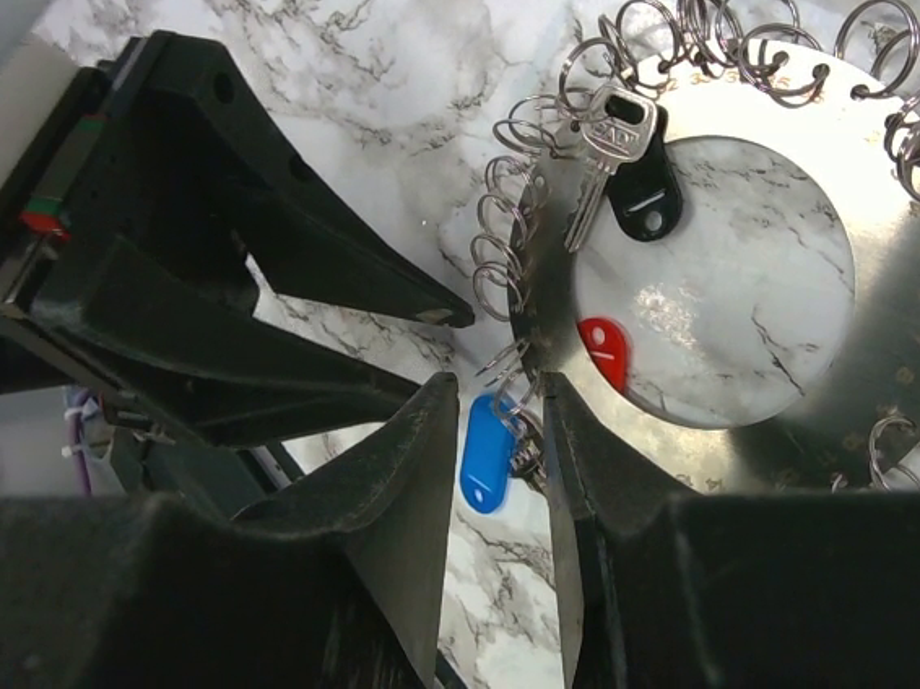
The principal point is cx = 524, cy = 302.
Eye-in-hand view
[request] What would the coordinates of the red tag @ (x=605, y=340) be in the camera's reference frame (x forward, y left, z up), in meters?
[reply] (0.211, -0.027, -0.013)
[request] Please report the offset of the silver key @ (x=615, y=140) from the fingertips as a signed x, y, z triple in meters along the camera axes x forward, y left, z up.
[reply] (0.053, -0.035, 0.071)
